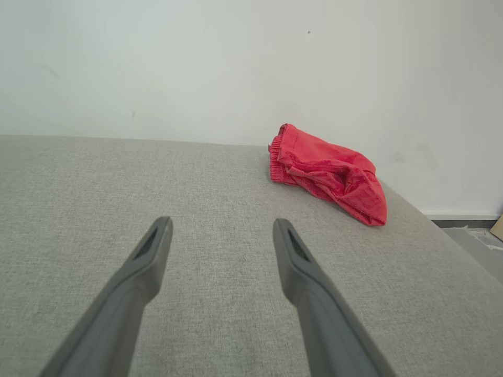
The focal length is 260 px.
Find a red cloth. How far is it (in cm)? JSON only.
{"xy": [315, 165], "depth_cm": 30.0}
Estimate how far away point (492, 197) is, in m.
0.852
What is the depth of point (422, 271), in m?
0.241
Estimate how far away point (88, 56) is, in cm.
52.7
